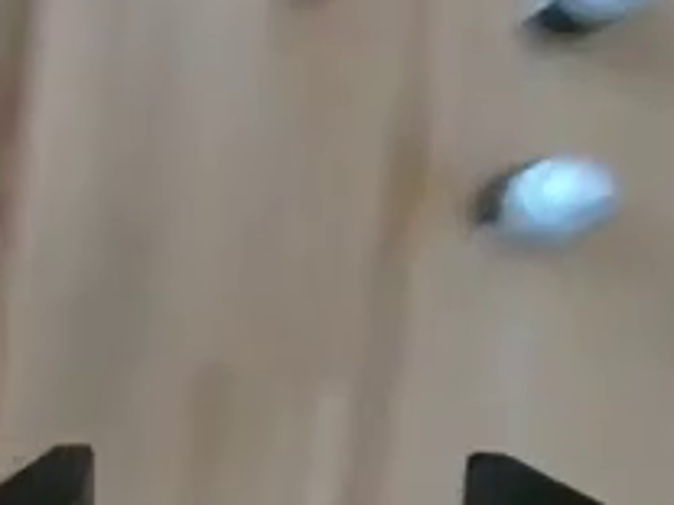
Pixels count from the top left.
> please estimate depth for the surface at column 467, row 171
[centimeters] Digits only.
27.7
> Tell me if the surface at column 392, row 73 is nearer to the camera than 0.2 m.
No
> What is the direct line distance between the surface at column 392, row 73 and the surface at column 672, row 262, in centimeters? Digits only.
8.9
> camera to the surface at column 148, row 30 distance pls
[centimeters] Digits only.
25.9
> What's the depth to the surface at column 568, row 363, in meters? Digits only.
0.281
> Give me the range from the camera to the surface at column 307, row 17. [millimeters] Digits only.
269
